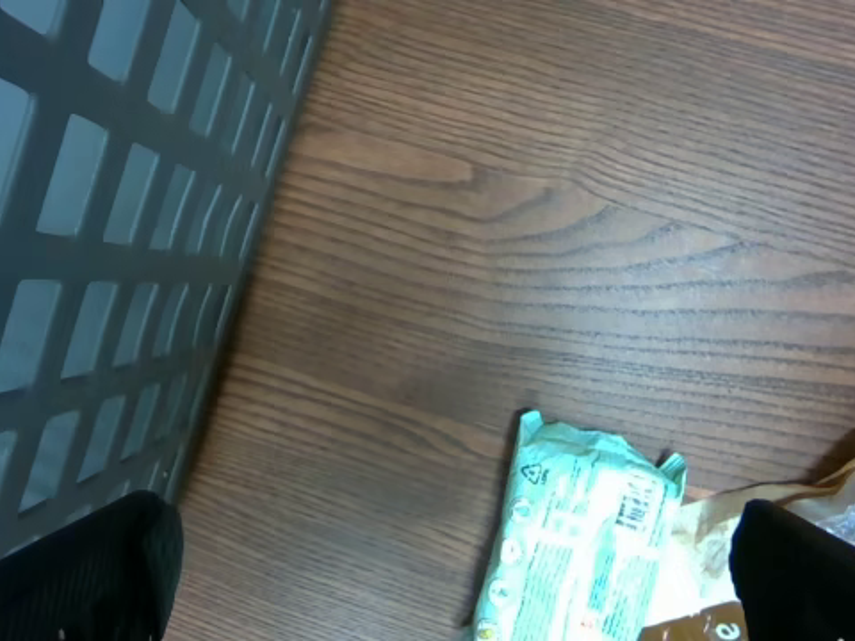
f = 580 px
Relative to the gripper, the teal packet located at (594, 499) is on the right.
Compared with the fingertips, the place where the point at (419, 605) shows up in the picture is lower.
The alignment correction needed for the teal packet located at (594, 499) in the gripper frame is 6.6 cm to the right and 11.2 cm down.
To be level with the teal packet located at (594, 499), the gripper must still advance 12.5 cm.
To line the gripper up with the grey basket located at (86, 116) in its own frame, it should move 7.9 cm to the left and 5.7 cm up.
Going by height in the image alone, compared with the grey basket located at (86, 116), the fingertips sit lower.
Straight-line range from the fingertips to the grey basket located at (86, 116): 11.5 cm.
